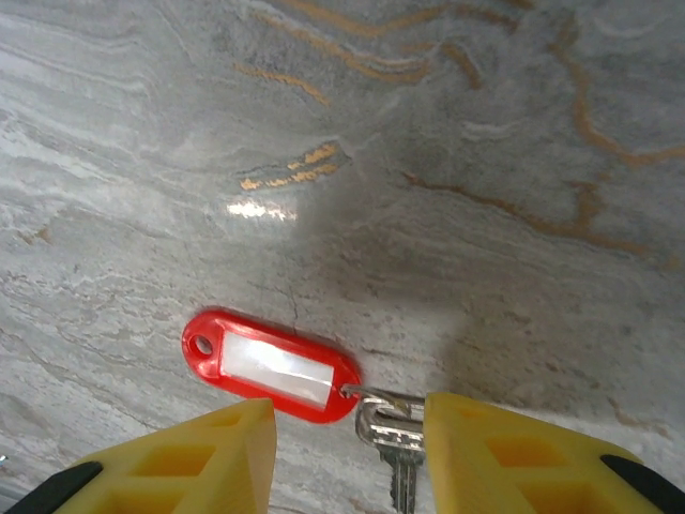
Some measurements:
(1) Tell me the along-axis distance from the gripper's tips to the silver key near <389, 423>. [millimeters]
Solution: 10 millimeters in the pointing direction.
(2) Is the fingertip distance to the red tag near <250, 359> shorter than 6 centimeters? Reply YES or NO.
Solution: YES.
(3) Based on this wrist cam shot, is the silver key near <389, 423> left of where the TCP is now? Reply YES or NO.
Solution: NO.
